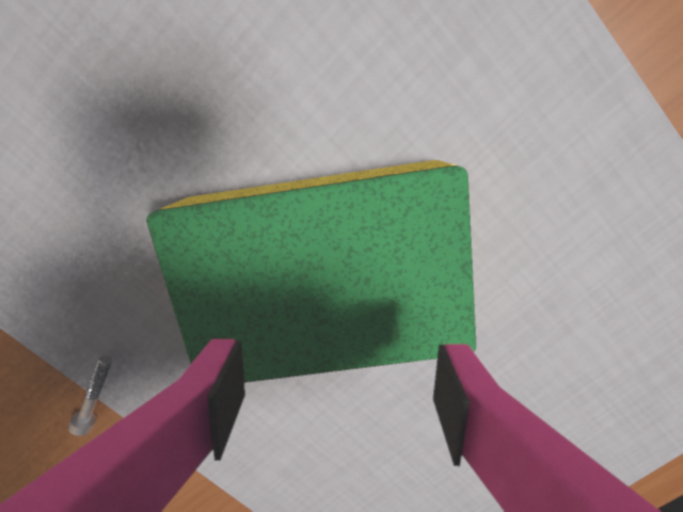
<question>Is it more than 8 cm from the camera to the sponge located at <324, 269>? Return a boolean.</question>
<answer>True</answer>
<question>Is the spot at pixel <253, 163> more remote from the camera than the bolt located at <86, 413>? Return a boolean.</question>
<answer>False</answer>
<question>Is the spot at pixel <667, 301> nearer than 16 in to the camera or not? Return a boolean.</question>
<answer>True</answer>
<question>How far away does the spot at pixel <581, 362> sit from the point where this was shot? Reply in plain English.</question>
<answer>The z-distance from the camera to the spot at pixel <581, 362> is 19.0 cm.</answer>
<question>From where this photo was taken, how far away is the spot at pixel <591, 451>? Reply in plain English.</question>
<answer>The z-distance from the camera to the spot at pixel <591, 451> is 20.7 cm.</answer>
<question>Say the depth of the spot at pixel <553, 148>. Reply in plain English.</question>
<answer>Along the camera's viewing axis, the spot at pixel <553, 148> is 15.9 cm out.</answer>
